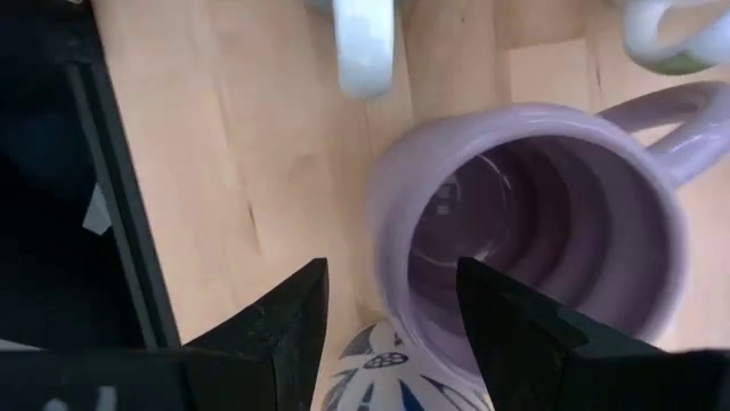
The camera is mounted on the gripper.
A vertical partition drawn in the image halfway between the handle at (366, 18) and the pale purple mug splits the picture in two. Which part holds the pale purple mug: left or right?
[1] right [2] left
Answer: [1] right
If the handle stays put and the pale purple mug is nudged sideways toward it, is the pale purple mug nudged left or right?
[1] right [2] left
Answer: [2] left
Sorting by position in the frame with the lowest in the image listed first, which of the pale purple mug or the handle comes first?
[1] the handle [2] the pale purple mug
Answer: [2] the pale purple mug
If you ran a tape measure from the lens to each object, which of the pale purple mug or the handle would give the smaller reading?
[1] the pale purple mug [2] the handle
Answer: [2] the handle
